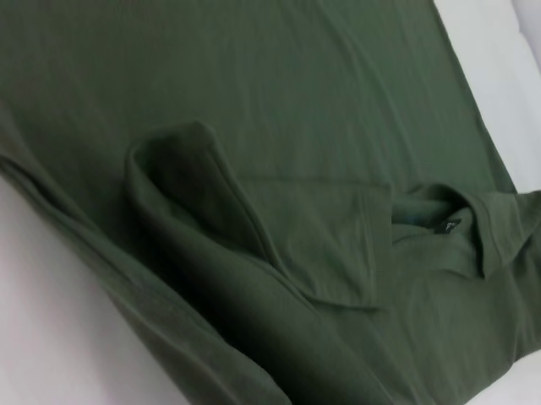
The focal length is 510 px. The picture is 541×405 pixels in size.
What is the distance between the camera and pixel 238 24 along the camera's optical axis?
302 mm

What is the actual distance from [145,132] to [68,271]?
0.243ft

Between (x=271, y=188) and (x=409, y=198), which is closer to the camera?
(x=271, y=188)

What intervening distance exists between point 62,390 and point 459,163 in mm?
393

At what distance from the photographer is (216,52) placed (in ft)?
0.92

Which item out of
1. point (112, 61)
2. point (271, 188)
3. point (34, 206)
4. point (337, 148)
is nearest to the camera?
point (34, 206)

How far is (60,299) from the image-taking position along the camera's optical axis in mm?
182

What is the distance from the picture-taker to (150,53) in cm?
24.7

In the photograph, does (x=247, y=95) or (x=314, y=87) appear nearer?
(x=247, y=95)

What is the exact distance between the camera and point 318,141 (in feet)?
1.06

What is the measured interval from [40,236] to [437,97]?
1.277ft

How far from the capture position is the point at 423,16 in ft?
1.68

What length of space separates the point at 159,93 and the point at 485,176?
1.197 feet

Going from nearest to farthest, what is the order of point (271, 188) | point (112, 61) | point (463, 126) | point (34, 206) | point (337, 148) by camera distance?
point (34, 206) < point (112, 61) < point (271, 188) < point (337, 148) < point (463, 126)

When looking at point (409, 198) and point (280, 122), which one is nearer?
point (280, 122)

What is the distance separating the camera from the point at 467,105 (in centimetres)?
51.9

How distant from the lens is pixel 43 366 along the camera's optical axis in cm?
17.2

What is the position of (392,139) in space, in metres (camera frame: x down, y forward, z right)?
(-0.050, 0.390, 0.096)

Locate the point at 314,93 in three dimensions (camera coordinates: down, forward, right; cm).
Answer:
(-7.4, 33.9, 3.3)

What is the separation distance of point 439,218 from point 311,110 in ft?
0.48

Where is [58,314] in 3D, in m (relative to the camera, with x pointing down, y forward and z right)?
(0.038, 0.180, -0.071)

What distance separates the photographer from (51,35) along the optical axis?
21.4 centimetres

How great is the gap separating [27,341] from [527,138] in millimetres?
637
